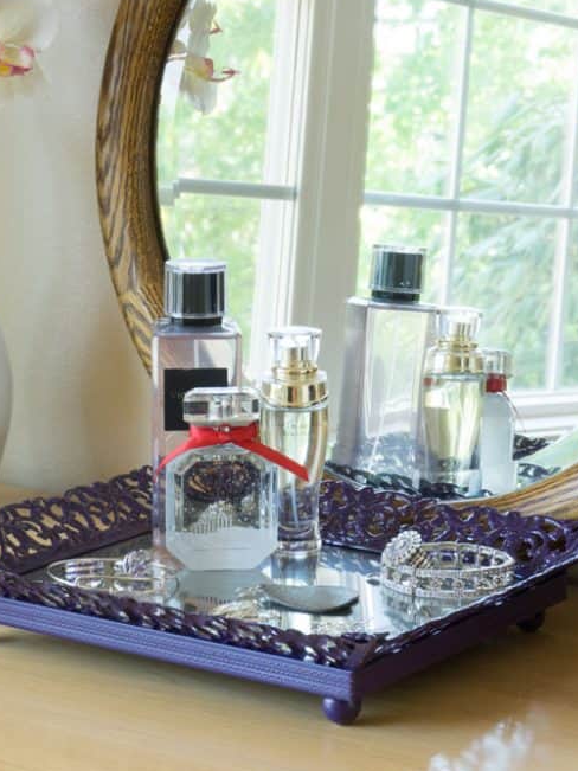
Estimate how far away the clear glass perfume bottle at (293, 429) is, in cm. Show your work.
Edges: (293, 326), (293, 561)
Real span ~ 15.0 cm
Span in the image = 561 - 326 = 235 px
Focal length ~ 1440 px
Depth = focal length * real span / span in the image = 1440 * 15.0 / 235 = 91.9 cm
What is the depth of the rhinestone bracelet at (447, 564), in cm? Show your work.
Edges: (380, 556), (510, 583)
Real span ~ 8.0 cm
Span in the image = sqrt((510 - 380)**2 + (583 - 556)**2) = 133 px
Depth = focal length * real span / span in the image = 1440 * 8.0 / 133 = 86.6 cm
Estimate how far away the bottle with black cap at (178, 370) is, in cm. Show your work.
Edges: (217, 261), (159, 548)
Real span ~ 19.1 cm
Span in the image = sqrt((217 - 159)**2 + (548 - 261)**2) = 293 px
Depth = focal length * real span / span in the image = 1440 * 19.1 / 293 = 93.9 cm
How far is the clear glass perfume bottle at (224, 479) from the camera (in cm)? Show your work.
Edges: (217, 388), (217, 571)
Real span ~ 11.1 cm
Span in the image = 571 - 388 = 183 px
Depth = focal length * real span / span in the image = 1440 * 11.1 / 183 = 87.3 cm
